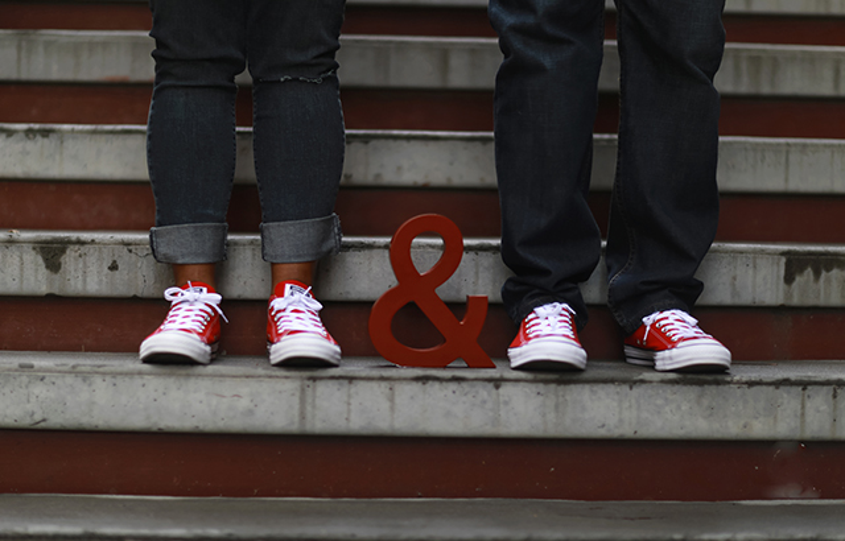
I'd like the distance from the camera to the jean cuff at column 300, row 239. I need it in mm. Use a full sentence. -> The camera sees the jean cuff at column 300, row 239 at a depth of 1239 mm.
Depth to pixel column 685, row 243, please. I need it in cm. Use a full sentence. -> Measured from the camera, pixel column 685, row 243 is 123.7 cm away.
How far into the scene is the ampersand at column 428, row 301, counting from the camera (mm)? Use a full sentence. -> In this image, the depth of the ampersand at column 428, row 301 is roughly 1197 mm.
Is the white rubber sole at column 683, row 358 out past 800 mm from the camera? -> Yes.
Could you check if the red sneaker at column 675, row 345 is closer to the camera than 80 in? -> Yes.
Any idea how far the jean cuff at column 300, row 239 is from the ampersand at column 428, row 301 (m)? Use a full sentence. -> The jean cuff at column 300, row 239 and the ampersand at column 428, row 301 sit about 0.204 m from each other.
